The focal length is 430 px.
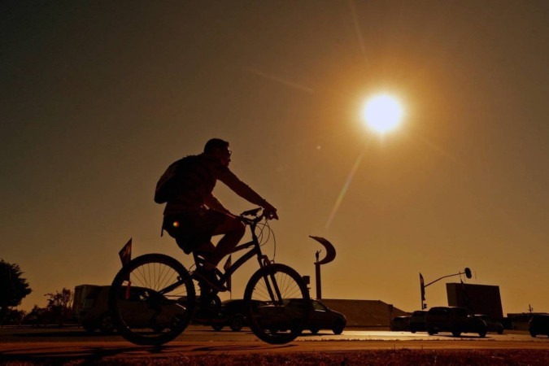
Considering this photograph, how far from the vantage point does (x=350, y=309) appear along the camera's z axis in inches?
2603

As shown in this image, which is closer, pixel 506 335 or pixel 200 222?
pixel 200 222

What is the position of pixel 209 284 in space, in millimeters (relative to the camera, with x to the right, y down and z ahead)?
(-707, 1101, 4660)

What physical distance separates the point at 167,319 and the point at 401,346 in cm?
322

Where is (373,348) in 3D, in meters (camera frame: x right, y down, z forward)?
(1.19, 1.99, 5.15)

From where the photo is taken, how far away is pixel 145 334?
4465 millimetres

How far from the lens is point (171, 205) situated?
4.54 m

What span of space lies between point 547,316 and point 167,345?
38420 millimetres

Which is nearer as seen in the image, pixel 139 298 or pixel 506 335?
pixel 139 298

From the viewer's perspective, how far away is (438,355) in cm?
450

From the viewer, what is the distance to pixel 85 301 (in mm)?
17859

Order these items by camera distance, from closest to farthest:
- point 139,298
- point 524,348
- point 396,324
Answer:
point 139,298 → point 524,348 → point 396,324

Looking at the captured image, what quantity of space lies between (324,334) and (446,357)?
683 inches

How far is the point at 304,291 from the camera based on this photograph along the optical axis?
5449mm

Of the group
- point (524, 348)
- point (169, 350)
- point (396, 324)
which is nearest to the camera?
point (169, 350)

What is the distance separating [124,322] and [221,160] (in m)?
1.96

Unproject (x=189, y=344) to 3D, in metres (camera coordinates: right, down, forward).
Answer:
(-0.99, 1.89, 5.02)

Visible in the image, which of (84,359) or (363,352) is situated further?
(363,352)

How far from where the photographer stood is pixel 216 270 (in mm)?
4742

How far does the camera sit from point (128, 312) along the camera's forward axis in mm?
4371

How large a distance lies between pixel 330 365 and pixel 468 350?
254 cm

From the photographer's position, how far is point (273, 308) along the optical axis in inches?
212

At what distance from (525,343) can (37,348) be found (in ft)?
28.6
